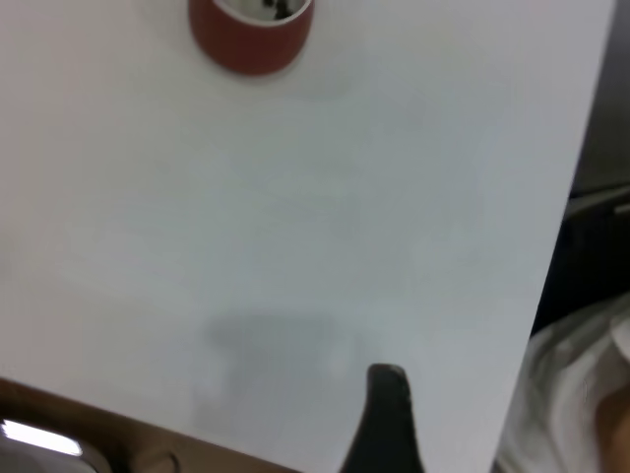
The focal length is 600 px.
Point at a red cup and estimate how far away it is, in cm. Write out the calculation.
Pixel: (250, 39)
Edges: (194, 37), (306, 37)
Size in pixels = 306 − 194 = 112 px
Physical size ≈ 8.7 cm
Distance from the camera = focal length × physical size ÷ size in pixels = 600 × 8.7 ÷ 112 = 46.6 cm
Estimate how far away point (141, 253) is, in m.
0.455
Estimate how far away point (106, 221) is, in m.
0.453
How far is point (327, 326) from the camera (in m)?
0.476
